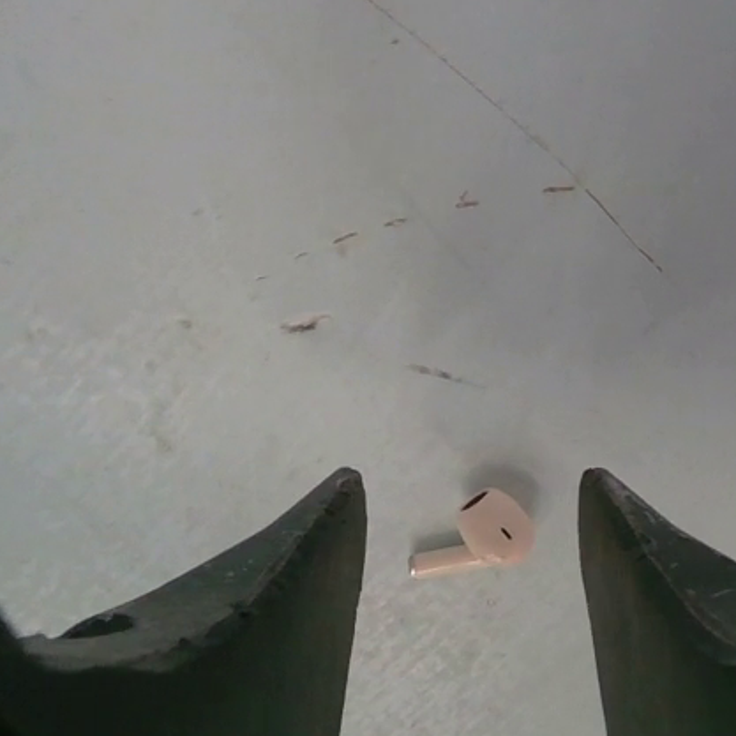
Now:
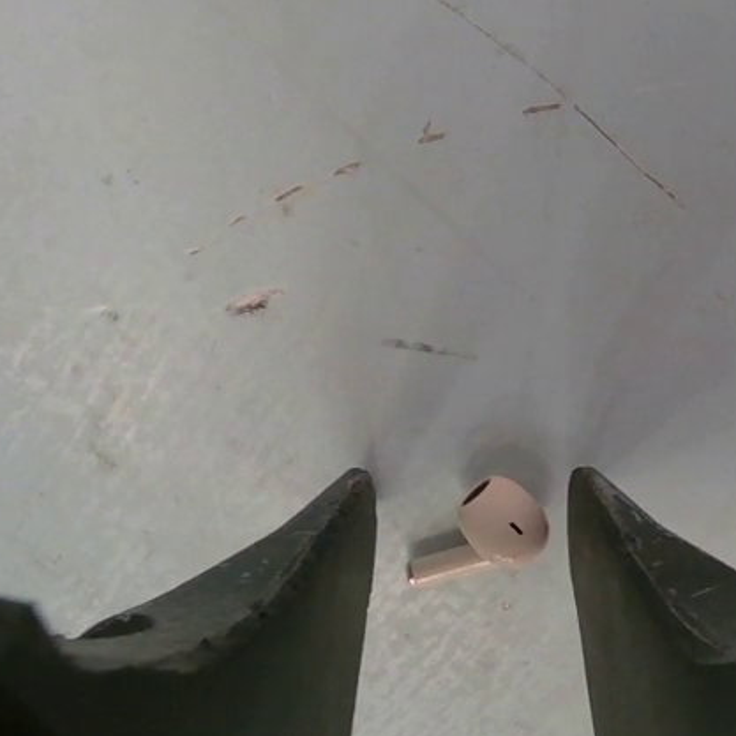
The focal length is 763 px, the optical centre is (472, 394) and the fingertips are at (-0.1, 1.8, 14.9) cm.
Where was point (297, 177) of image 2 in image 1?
[353, 225]
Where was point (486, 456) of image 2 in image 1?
[485, 470]
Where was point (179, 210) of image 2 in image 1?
[252, 244]
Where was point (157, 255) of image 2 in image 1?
[230, 277]
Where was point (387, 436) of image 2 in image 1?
[403, 447]
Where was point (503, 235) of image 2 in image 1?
[518, 288]
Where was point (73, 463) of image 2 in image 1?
[136, 444]
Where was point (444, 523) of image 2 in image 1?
[445, 524]
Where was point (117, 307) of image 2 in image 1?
[191, 317]
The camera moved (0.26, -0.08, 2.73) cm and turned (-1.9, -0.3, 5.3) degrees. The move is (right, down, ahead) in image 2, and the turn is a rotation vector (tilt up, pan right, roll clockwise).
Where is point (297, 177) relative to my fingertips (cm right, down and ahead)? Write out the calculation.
Same point in image 1: (353, 225)
Lens distortion: small
With the camera's turn undone = (353, 225) rotated by (1.9, 0.3, -5.3) degrees = (340, 210)
Shift in x = 340 - 297 = 43 px
Pixels from centre = 340 - 472 = -132 px
Depth = (focal length × move right - pixels from centre × move ahead) / shift = (763 × 0.26 - (-132) × 2.73) / 43 = (198.38 - (-360.36)) / 43 = 558.74 / 43 = 13.0 cm
Right of the camera = (x - centre x) × depth / focal length = (297 - 472) × 13.0 / 763 = -3.0 cm
Down from the camera = (y - centre y) × depth / focal length = (177 - 394) × 13.0 / 763 = -3.7 cm
From the fingertips = (right, down, depth) - fingertips = (-3.0, -3.7, 13.0) - (-0.1, 1.8, 14.9) = (-2.9, -5.5, -1.9) cm
Between the fingers? no
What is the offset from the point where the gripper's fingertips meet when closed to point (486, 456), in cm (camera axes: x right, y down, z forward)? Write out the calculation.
Same point in image 1: (485, 470)
Lens distortion: small
With the camera's turn undone = (485, 470) rotated by (1.9, 0.3, -5.3) degrees = (495, 443)
Shift in y = 443 - 456 = -13 px
Pixels from centre = 443 - 394 = 49 px
Depth = (focal length × move down - pixels from centre × move ahead) / shift = (763 × (-0.08) - 49 × 2.73) / (-13) = (-61.04 - 133.77) / (-13) = -194.81 / (-13) = 15.0 cm
Right of the camera = (x - centre x) × depth / focal length = (486 - 472) × 15.0 / 763 = 0.3 cm
Down from the camera = (y - centre y) × depth / focal length = (456 - 394) × 15.0 / 763 = 1.2 cm
From the fingertips = (right, down, depth) - fingertips = (0.3, 1.2, 15.0) - (-0.1, 1.8, 14.9) = (0.4, -0.6, 0.1) cm
Between the fingers? yes
